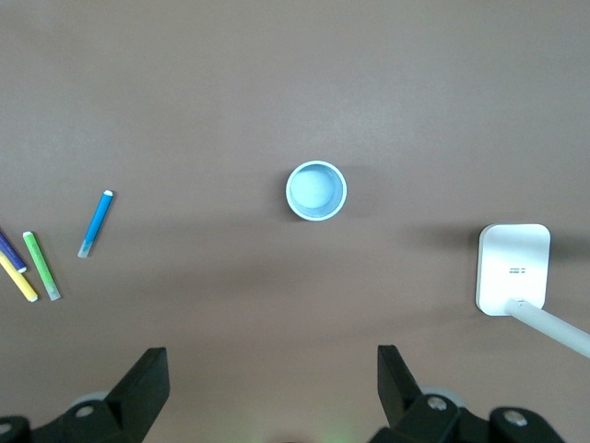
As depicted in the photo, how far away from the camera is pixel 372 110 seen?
607 mm

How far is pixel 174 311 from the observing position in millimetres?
663

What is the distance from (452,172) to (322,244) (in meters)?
0.260

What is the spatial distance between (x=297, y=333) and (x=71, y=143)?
0.527 meters

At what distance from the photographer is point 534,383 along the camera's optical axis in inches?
26.86

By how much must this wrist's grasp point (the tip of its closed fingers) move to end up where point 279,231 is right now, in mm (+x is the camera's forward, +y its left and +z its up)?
(475, 20, 45)

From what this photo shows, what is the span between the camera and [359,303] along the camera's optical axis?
2.162ft

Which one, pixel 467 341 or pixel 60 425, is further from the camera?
pixel 467 341

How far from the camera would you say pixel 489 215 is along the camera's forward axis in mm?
633

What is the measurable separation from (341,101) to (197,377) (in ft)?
1.888

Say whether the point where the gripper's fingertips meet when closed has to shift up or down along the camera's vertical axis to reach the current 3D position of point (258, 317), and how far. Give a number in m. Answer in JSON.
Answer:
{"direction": "down", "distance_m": 0.117}

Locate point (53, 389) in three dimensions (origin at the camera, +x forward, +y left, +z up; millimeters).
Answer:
(689, 476, -324)

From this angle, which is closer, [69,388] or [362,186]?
[362,186]

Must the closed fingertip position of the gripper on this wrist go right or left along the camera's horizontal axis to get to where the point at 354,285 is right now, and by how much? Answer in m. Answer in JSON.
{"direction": "right", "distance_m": 0.116}

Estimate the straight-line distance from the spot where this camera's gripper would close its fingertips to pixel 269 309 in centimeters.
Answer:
51.0

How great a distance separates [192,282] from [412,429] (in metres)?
0.608

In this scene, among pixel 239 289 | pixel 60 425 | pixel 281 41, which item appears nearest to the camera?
pixel 60 425

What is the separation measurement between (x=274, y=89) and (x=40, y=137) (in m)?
0.416

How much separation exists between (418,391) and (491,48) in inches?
25.69

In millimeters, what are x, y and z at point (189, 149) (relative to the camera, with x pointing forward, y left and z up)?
(618, 187, 127)

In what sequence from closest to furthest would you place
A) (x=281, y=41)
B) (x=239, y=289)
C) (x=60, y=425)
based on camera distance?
(x=60, y=425), (x=281, y=41), (x=239, y=289)

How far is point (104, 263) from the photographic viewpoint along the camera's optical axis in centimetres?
65.0

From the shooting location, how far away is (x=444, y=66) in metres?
0.595

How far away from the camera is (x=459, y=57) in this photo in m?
0.592

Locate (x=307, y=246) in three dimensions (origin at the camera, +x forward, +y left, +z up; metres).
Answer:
(0.643, -0.018, -0.043)

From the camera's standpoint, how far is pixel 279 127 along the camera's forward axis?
612 mm

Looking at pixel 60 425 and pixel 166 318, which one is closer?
pixel 60 425
